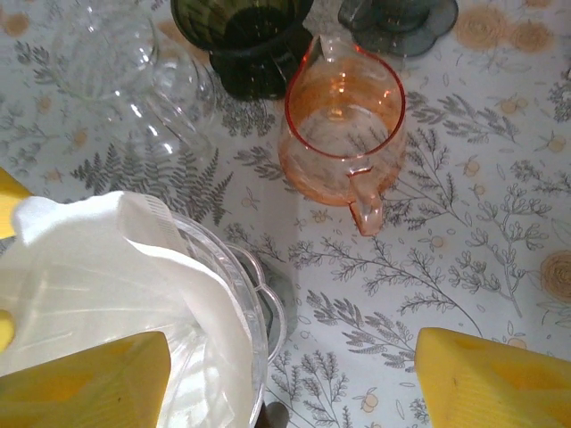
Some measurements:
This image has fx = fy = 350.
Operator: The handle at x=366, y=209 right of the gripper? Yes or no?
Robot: Yes.
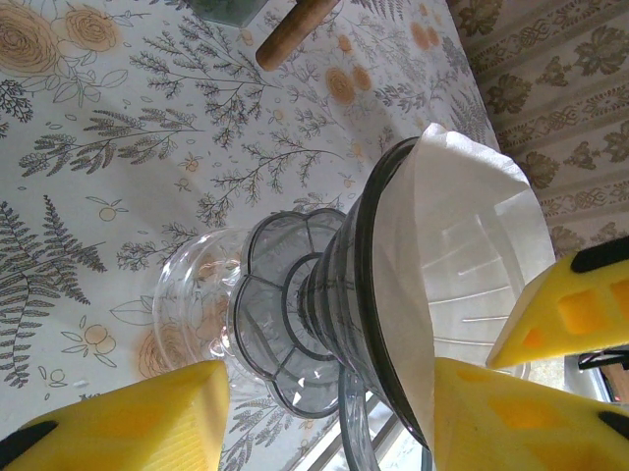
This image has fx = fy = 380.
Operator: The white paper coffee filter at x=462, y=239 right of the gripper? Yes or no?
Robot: Yes.
